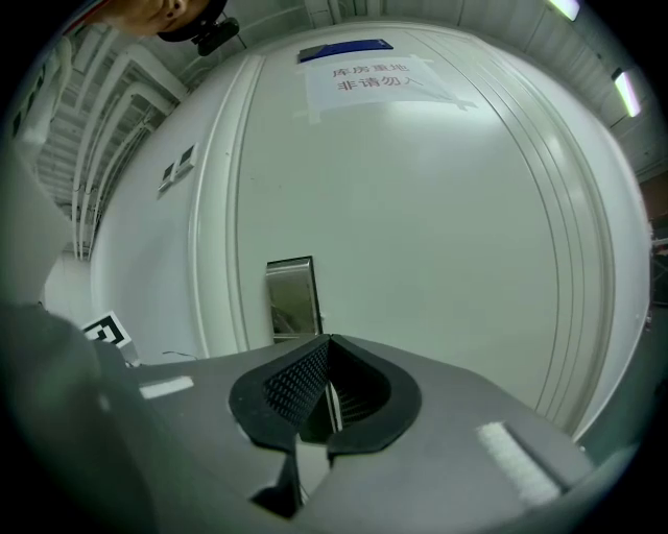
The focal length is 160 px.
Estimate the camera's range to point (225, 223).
23.9 centimetres
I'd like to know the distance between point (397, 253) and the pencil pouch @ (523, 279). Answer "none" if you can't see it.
none
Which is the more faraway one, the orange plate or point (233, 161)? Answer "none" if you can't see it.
none
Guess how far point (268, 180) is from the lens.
22.9 centimetres
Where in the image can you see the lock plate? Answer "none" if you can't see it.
(290, 297)
